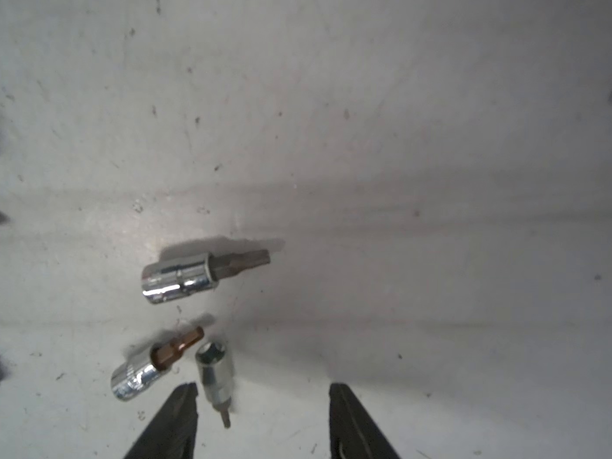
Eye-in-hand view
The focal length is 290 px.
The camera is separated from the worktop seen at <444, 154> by 0.082 meters.
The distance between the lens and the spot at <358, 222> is 0.087 meters.
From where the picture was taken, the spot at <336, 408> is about 0.088 meters away.
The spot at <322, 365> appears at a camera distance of 0.103 meters.
